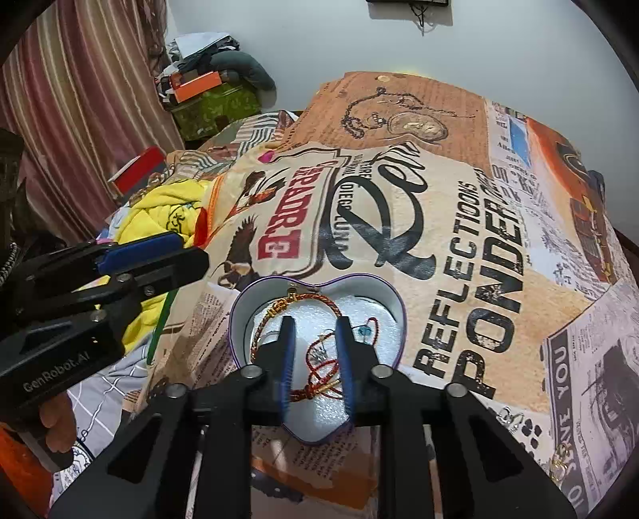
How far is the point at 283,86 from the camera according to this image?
4.256ft

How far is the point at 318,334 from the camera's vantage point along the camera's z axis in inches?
5.39

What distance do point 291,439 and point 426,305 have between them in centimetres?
12.5

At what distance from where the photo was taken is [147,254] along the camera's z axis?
0.124 m

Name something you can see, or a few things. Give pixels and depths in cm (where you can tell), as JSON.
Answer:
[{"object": "gold-and-red braided bracelet", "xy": [280, 310]}, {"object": "red cord bracelet", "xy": [320, 369]}, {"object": "heart-shaped tin", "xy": [395, 311], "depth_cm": 13.1}]

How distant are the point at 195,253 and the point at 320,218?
0.394 feet

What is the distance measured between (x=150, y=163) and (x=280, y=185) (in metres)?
0.998

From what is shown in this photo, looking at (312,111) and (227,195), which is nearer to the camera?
(227,195)

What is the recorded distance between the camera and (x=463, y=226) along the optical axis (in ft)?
0.577

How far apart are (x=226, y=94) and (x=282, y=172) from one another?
1.334 meters

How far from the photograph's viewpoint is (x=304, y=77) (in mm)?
1197

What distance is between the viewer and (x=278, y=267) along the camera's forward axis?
0.199 metres

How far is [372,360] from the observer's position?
0.086 m

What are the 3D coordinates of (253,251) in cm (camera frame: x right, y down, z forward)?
(-5.2, -1.1, 21.4)

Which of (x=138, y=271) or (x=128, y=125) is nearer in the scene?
(x=138, y=271)

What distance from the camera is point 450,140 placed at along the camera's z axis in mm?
371

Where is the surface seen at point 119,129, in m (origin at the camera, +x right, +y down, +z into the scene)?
(-1.294, -0.912, 1.090)
